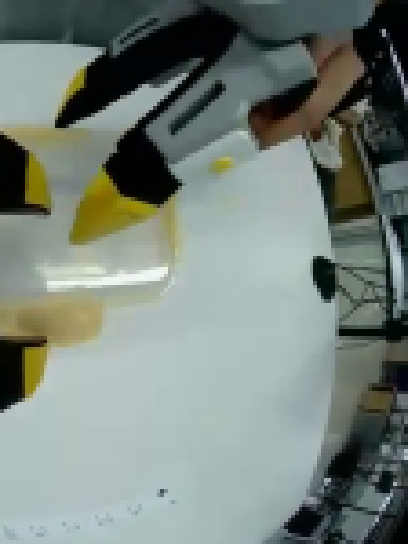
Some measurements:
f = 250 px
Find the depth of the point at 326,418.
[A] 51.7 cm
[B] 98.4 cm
A
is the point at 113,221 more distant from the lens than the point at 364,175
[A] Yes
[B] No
B
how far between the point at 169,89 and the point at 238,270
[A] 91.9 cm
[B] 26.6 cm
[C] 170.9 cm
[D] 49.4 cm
B
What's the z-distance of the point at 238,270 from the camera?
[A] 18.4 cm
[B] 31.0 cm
B
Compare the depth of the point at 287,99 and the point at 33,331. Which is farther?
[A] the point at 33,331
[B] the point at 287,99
A
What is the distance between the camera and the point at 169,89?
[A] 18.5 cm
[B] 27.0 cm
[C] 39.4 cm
B
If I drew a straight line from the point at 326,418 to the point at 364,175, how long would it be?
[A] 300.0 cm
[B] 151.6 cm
B
